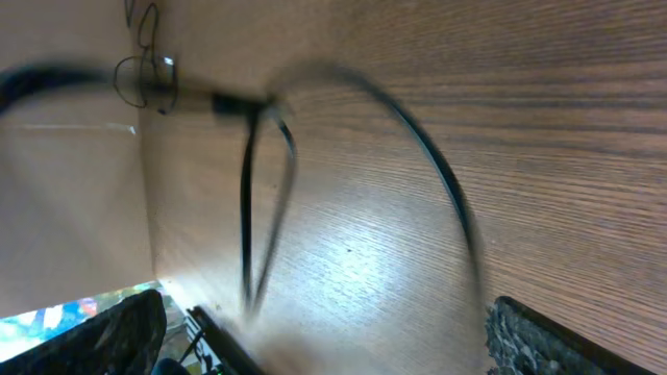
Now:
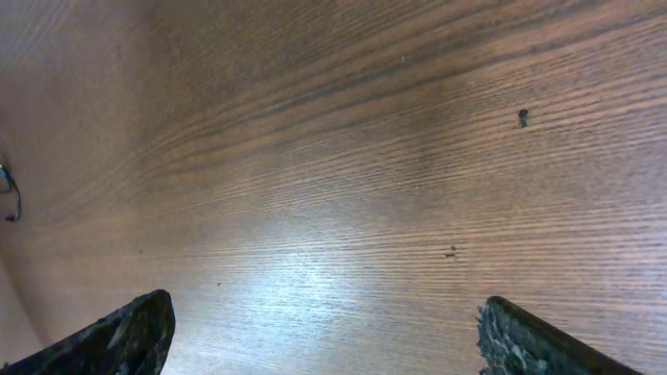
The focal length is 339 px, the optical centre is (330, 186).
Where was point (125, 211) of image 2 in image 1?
[275, 144]
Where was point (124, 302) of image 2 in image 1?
[237, 223]
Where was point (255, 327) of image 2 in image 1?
[371, 307]
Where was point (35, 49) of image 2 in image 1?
out of view
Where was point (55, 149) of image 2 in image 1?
[227, 64]
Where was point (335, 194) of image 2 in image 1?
[556, 221]
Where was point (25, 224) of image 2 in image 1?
[172, 120]
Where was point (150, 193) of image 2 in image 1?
[310, 137]
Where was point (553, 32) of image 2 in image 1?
out of view
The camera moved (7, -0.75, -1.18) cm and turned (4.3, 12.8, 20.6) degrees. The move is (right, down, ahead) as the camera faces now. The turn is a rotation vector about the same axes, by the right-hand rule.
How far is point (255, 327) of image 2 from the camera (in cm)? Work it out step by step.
In image 1: (371, 307)
Lens distortion: small
Without the rotation = (371, 307) rotated by (-4.3, -12.8, -20.6) degrees = (342, 325)
Parallax in x = 342 - 255 = 87 px
Pixels from centre = 342 - 330 = 12 px
Depth = (focal length × move right - pixels from centre × move ahead) / parallax = (339 × 7 - 12 × (-1.18)) / 87 = (2373 - (-14.16)) / 87 = 2387.16 / 87 = 27.4 cm
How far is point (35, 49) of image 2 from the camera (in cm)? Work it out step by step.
In image 1: out of view, so can't triangulate
Estimated depth ≈ 35.8 cm
